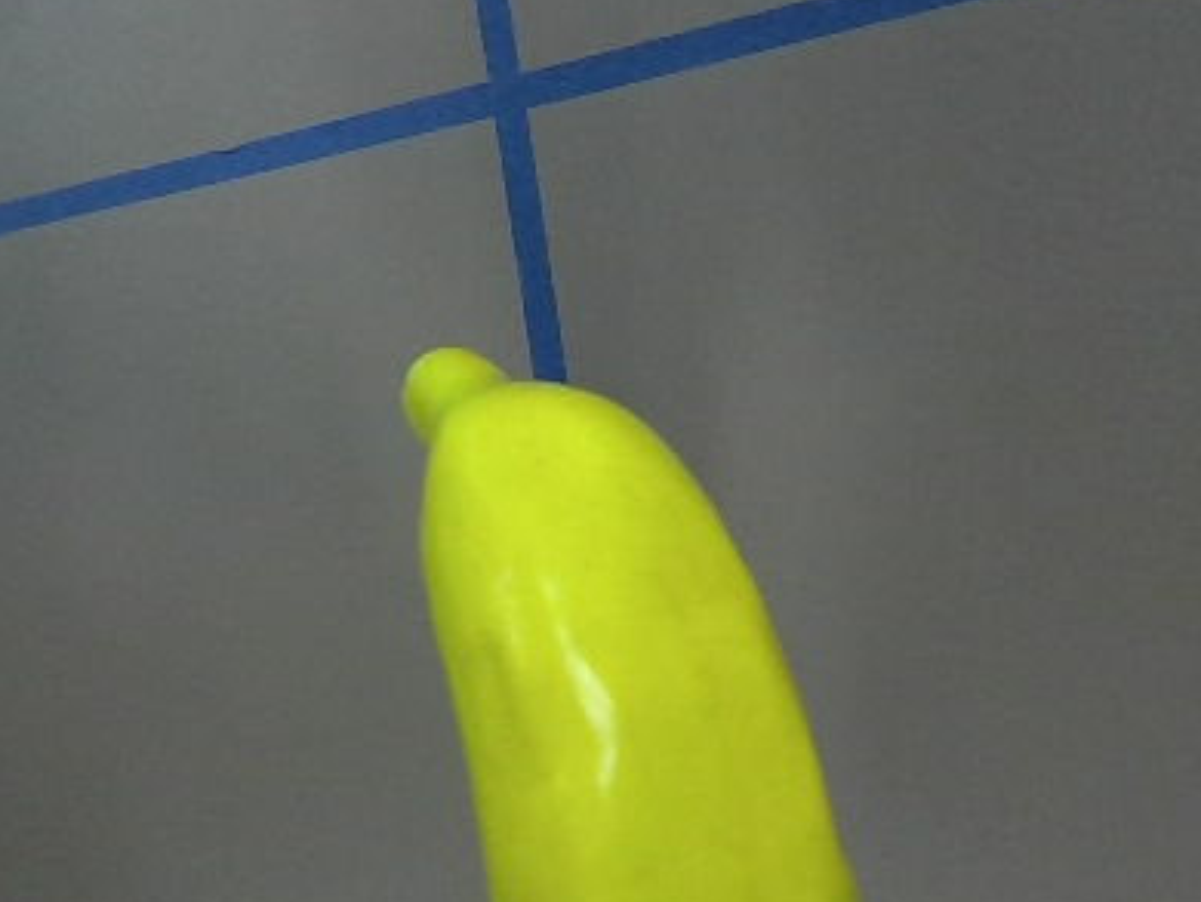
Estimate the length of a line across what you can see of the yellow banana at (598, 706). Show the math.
Real size ~ 3.7 cm
Edge pixels: (464, 732), (787, 671)
Size in pixels = sqrt((787 - 464)**2 + (732 - 671)**2) = 329 px
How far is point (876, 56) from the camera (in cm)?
35.2
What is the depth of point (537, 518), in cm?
16.2
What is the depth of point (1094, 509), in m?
0.333
